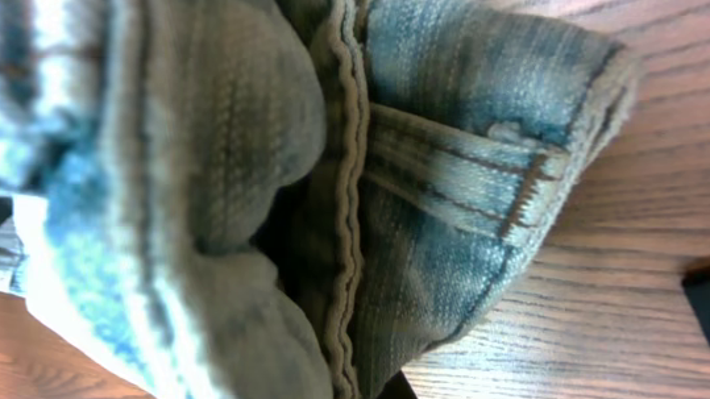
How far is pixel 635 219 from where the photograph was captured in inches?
7.38

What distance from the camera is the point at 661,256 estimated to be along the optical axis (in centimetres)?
18.8

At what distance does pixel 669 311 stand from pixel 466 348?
94mm

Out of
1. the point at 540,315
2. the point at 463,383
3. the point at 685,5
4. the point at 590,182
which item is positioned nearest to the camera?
the point at 685,5

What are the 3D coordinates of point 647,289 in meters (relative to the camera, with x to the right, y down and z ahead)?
(0.128, 0.039, 0.193)

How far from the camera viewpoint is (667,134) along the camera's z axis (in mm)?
175

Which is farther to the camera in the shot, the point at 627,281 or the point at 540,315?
the point at 540,315

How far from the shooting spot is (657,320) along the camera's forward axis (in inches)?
7.68

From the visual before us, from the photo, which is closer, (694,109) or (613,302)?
(694,109)

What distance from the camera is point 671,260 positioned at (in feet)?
0.612

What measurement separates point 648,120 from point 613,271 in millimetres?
67

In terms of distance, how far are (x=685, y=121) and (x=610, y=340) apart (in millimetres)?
102

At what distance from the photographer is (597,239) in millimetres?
196

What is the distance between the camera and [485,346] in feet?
0.763

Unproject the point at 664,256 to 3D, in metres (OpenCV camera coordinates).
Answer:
(0.131, 0.024, 0.187)

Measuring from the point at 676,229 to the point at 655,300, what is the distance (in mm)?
34

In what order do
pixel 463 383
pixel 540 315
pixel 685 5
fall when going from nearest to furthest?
pixel 685 5, pixel 540 315, pixel 463 383

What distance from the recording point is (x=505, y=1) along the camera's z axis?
18.5cm

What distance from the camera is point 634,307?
19.7 centimetres

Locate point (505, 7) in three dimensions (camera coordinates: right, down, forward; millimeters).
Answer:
(63, -81, 186)

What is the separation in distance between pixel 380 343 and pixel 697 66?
0.555 ft

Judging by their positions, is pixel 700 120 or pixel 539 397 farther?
pixel 539 397

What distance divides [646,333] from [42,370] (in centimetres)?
58.9
